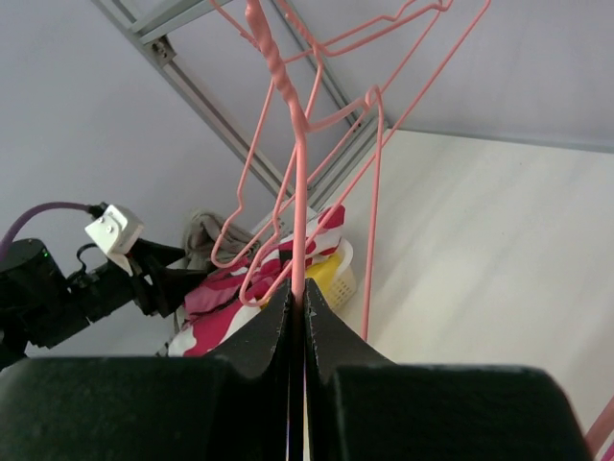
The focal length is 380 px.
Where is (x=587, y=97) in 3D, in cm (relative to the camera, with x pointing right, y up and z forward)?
(40.8, 19.8, 54.1)

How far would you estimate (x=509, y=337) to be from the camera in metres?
0.485

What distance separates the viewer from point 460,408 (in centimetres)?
3.1

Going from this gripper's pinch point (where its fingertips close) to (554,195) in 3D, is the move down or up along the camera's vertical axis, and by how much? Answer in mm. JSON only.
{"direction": "up", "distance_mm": 79}

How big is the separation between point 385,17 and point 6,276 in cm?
65.1

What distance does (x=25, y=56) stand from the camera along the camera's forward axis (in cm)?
60.3

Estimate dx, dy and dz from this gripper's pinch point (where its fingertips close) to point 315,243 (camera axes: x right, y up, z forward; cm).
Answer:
(1.6, 0.6, 41.7)

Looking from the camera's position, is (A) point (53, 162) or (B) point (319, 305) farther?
(A) point (53, 162)

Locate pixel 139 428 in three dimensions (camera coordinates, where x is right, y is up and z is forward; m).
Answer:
(-0.013, -0.016, 0.030)

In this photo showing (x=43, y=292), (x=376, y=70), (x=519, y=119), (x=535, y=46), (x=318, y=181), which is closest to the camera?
(x=43, y=292)

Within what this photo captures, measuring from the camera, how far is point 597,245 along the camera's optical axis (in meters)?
0.494

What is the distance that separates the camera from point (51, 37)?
614mm

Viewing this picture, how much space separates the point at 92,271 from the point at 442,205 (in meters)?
0.566

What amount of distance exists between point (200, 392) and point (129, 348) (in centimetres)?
92.8

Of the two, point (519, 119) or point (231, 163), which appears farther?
point (231, 163)

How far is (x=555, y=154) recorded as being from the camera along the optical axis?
24.13 inches

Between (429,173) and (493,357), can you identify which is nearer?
(493,357)

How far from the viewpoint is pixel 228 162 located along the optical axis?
0.839 m

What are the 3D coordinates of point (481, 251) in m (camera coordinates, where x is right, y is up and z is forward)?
(0.272, -0.027, 0.584)

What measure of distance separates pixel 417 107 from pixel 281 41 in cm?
33.6

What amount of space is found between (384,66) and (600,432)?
68.8 centimetres

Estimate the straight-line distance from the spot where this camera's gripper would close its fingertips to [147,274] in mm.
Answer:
367

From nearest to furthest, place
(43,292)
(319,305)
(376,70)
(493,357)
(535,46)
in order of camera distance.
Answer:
(319,305) < (43,292) < (493,357) < (535,46) < (376,70)

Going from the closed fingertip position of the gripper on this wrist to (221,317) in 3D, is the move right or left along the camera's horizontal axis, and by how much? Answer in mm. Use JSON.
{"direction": "left", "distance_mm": 105}

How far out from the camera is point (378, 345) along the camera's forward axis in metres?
0.584

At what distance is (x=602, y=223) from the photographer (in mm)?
507

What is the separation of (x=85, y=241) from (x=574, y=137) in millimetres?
893
